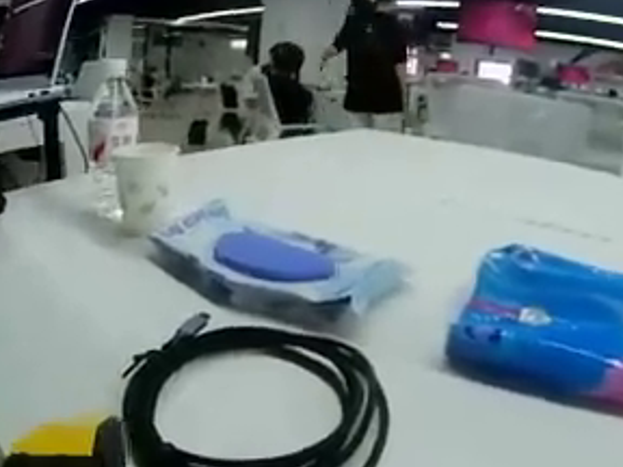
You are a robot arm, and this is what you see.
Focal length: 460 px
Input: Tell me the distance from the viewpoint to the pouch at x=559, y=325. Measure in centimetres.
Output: 25.0 cm
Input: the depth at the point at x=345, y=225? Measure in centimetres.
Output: 50.9 cm
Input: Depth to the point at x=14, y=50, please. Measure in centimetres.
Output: 73.2 cm
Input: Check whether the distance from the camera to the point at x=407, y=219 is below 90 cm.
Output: Yes
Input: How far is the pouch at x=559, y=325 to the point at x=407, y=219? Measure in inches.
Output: 11.7 in
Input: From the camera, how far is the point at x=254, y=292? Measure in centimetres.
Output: 32.0 cm
